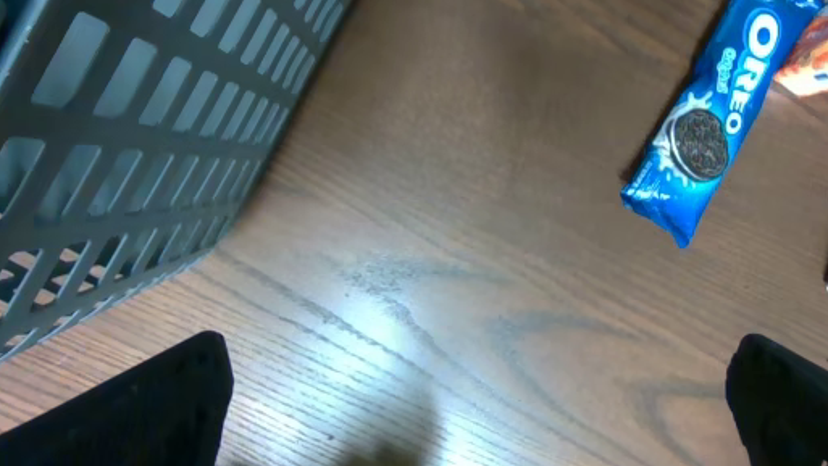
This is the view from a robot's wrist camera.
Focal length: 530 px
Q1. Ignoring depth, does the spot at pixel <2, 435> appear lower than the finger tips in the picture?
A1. Yes

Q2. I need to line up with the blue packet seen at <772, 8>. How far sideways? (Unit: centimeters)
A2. Right: 19.9 cm

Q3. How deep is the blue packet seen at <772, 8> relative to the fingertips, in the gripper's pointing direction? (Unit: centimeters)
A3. About 29.5 cm

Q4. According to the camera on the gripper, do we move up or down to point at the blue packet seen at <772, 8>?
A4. Up

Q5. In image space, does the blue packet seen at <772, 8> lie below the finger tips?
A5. No

